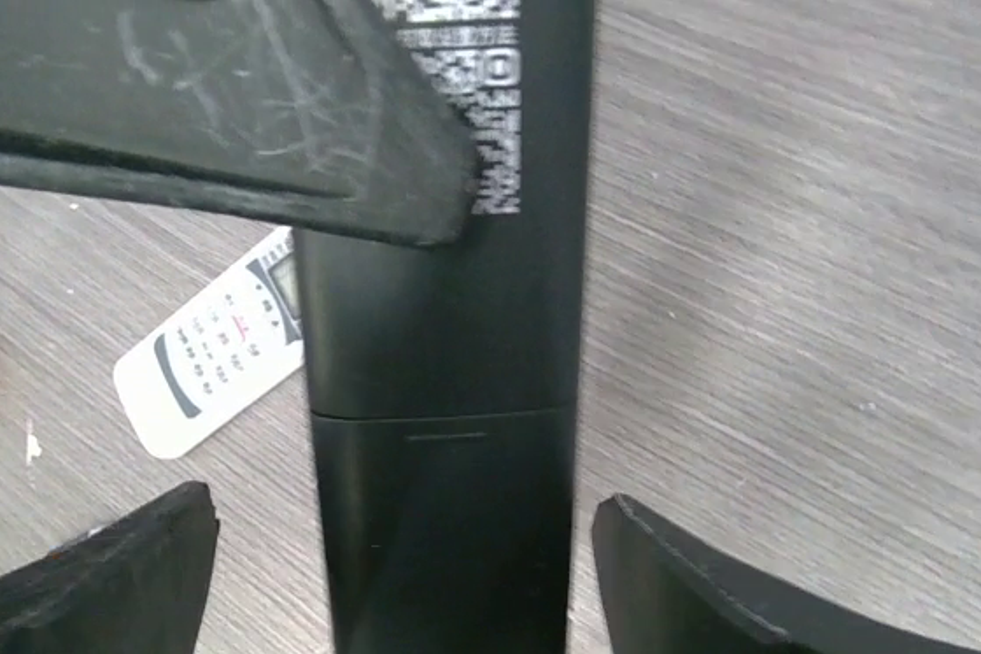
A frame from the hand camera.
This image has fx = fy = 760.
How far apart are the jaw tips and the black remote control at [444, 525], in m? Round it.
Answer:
The straight-line distance between the gripper tips and the black remote control at [444, 525] is 0.04 metres.
